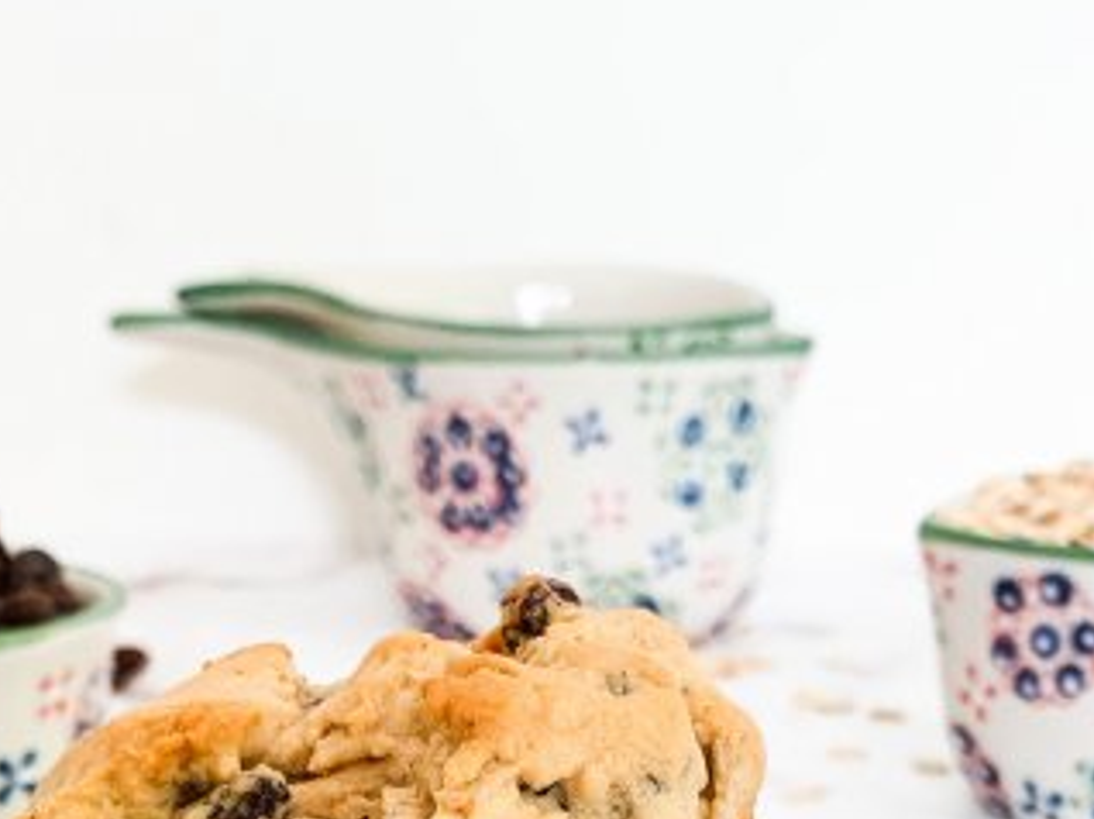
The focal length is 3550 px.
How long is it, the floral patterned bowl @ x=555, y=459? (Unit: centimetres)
11.4 centimeters.
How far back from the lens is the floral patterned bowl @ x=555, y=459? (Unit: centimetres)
59.2 centimeters.
